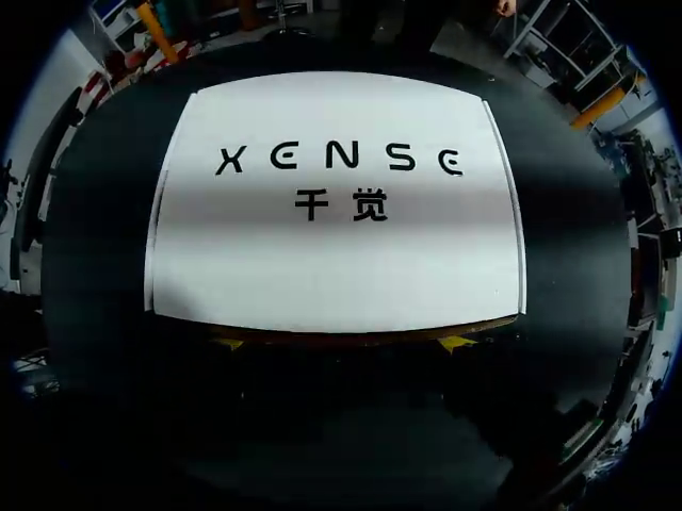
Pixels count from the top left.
please estimate depth for point [441, 152]
[A] 19.3 cm
[B] 9.7 cm
Answer: [B]
Which is at a greater distance from the camera, point [441, 184] or point [492, 109]?
[A] point [441, 184]
[B] point [492, 109]
Answer: [B]
Tell me the distance between point [371, 109] and point [441, 152].
[A] 0.4 cm
[B] 1.9 cm
[C] 4.2 cm
[D] 0.9 cm
Answer: [C]
What's the distance to point [371, 109] from the camera position?
[A] 9.7 cm
[B] 5.2 cm
Answer: [A]
